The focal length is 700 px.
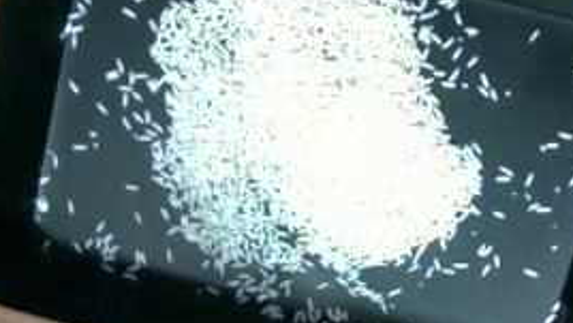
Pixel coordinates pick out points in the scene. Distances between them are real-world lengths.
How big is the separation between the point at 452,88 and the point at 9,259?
217 millimetres

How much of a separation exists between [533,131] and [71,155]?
211 mm

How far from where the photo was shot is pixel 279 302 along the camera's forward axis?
329 mm

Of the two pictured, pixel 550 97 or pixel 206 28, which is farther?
pixel 206 28

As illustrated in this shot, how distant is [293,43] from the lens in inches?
12.13

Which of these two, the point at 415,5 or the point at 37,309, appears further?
the point at 37,309

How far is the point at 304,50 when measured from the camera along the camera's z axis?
0.308m

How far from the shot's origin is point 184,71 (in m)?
0.319

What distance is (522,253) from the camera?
0.304 meters

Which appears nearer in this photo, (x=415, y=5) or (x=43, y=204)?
(x=415, y=5)

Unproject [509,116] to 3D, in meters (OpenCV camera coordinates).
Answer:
(0.098, -0.020, 0.296)

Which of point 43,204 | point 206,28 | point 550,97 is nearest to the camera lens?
point 550,97

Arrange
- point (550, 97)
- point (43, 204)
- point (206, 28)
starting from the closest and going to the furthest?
point (550, 97) → point (206, 28) → point (43, 204)

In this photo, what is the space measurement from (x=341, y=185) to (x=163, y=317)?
0.104m

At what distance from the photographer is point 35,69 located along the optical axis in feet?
1.051

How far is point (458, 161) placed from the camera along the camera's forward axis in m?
0.303

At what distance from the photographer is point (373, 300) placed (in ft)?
1.051

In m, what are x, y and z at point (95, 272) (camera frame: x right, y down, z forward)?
(-0.089, 0.053, 0.343)

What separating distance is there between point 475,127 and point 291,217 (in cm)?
9.2

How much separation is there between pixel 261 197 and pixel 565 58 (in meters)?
0.149

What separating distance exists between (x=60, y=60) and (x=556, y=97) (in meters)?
0.223

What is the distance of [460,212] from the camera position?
1.005ft

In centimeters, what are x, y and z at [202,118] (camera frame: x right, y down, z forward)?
(-3.7, -1.9, 32.1)
